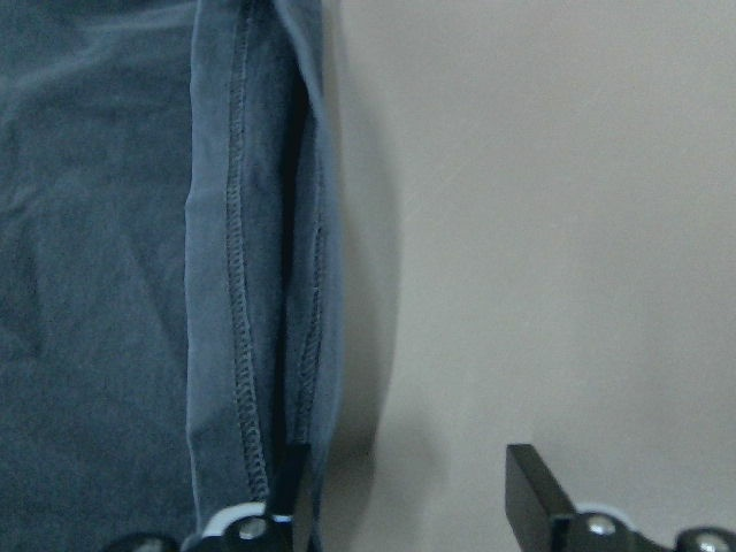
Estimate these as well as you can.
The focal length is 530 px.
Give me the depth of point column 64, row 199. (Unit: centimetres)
19.0cm

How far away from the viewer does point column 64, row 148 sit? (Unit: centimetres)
19.7cm

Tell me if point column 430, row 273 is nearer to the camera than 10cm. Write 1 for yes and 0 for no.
0

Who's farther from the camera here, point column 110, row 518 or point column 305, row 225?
point column 305, row 225

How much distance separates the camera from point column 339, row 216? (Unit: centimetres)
20.2cm

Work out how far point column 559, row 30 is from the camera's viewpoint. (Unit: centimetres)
26.1cm

